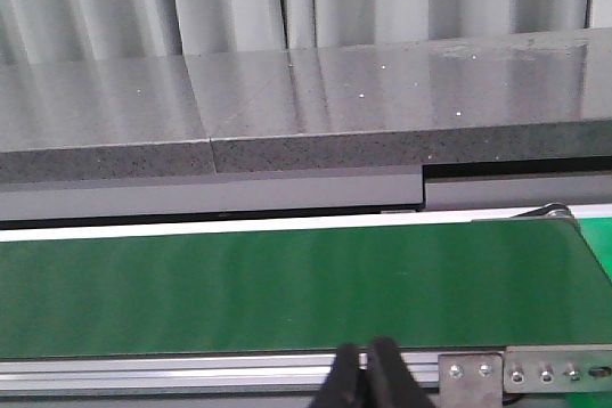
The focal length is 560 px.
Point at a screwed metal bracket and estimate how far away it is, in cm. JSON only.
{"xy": [470, 377], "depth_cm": 30.0}
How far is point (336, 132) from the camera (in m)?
0.58
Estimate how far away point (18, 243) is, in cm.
45.3
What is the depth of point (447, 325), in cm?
31.6
